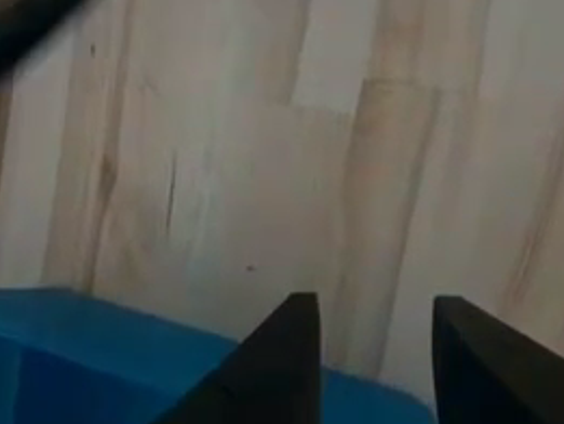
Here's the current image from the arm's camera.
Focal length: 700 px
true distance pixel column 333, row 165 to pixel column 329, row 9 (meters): 0.051
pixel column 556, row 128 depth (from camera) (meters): 0.205
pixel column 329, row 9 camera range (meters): 0.230
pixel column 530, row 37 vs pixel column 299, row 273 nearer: pixel column 530, row 37
